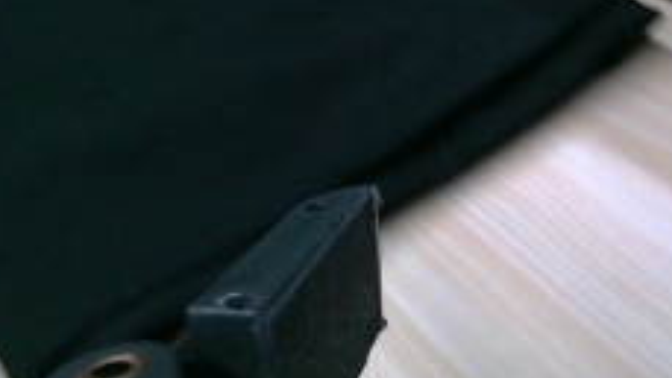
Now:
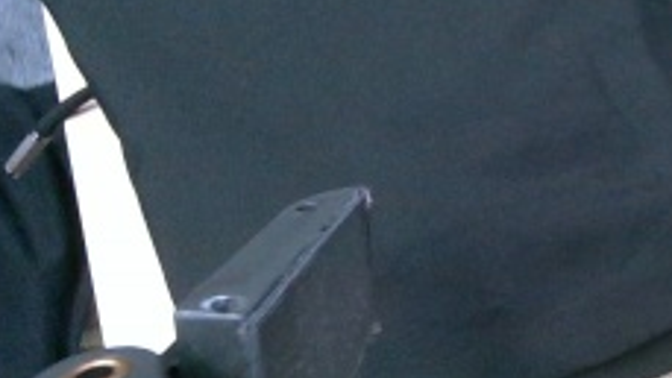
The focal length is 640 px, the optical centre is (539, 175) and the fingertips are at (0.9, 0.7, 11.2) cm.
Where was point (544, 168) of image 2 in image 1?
[304, 23]
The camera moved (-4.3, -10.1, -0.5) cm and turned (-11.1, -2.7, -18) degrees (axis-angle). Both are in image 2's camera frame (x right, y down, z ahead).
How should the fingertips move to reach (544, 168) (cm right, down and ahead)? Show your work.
Same point in image 1: (304, 23)
Lens distortion: small
Corrected for the turn = (304, 23) rotated by (11.1, 2.7, 18) degrees = (402, -178)
Shift in y = -178 - 168 = -346 px
Pixels from centre = -178 - 175 = -353 px
Depth = (focal length · move down - pixels from centre · move ahead) / shift = (640 · (-10.1) - (-353) · (-0.5)) / (-346) = (-6464 - 176.5) / (-346) = -6640.5 / (-346) = 19.2 cm
Right of the camera = (x - centre x) · depth / focal length = (544 - 539) · 19.2 / 640 = 0.1 cm
Down from the camera = (y - centre y) · depth / focal length = (168 - 175) · 19.2 / 640 = -0.2 cm
Offset = (right, down, depth) - fingertips = (0.1, -0.2, 19.2) - (0.9, 0.7, 11.2) = (-0.8, -0.9, 8.0) cm
Between the fingers? no
